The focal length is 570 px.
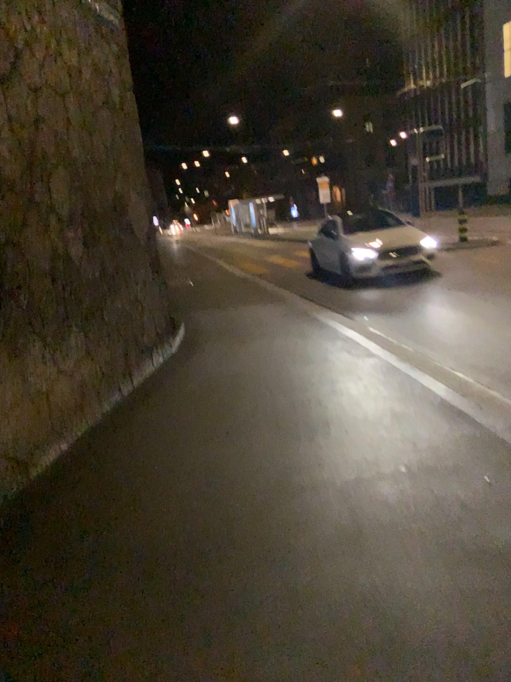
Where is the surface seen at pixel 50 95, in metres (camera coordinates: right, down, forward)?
(-1.54, -1.85, 4.31)

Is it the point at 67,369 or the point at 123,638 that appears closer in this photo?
the point at 123,638

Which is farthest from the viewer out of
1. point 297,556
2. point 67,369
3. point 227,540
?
point 67,369

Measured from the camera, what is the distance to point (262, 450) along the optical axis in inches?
151

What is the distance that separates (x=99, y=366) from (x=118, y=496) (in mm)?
1747

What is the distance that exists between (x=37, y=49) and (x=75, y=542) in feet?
11.3

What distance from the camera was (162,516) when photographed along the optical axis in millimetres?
3098

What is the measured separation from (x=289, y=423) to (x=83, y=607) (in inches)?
85.3

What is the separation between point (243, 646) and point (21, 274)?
2.66 meters

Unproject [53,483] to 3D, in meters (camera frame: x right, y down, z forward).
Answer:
(-1.27, 0.89, 3.62)

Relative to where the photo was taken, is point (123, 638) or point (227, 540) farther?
point (227, 540)

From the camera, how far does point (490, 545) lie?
8.47 ft

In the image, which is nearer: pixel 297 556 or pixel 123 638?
pixel 123 638

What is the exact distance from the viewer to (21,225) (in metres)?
3.72

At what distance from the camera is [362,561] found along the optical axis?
8.31ft

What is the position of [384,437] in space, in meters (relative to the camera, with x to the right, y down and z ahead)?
(0.87, 0.64, 3.87)

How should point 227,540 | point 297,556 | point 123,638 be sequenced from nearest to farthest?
point 123,638
point 297,556
point 227,540

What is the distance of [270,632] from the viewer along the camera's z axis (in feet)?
7.05

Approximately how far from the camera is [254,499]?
10.4 ft

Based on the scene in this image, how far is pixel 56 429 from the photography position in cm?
398

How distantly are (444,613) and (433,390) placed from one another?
265 centimetres

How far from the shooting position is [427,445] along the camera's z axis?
368 cm

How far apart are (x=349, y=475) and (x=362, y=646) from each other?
4.51 feet
